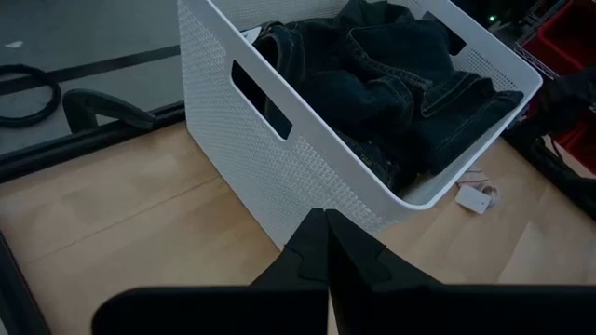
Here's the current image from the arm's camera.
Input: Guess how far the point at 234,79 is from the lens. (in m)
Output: 0.284 meters
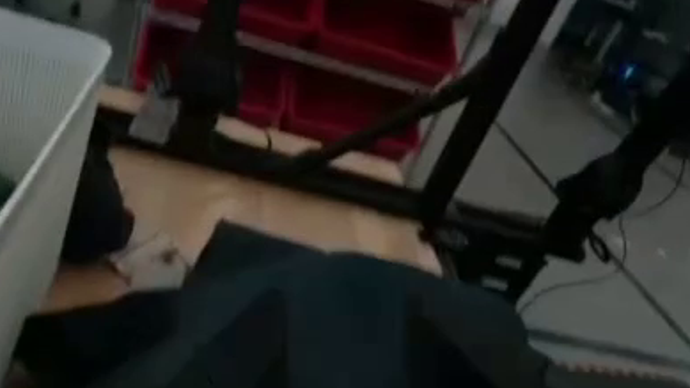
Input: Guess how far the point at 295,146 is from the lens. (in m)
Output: 0.957 meters
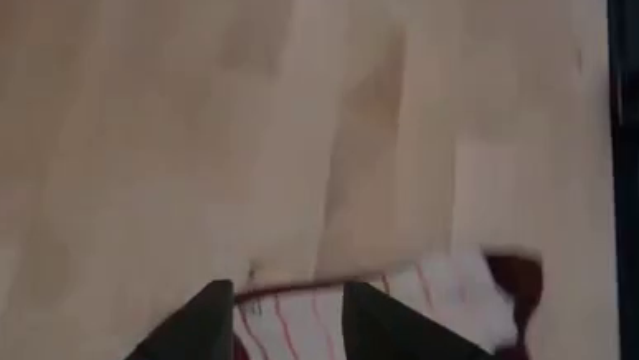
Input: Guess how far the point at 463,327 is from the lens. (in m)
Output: 0.300 meters
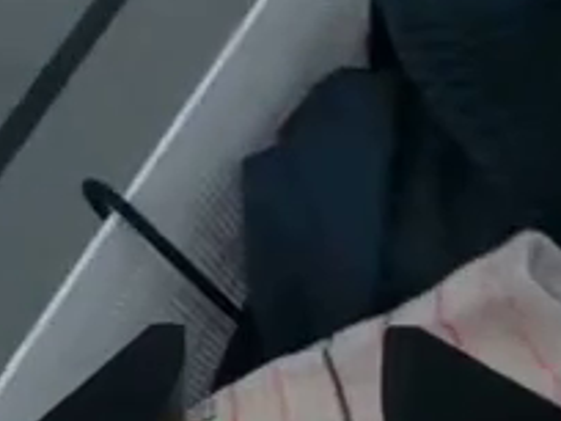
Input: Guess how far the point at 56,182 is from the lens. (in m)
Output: 1.700 meters
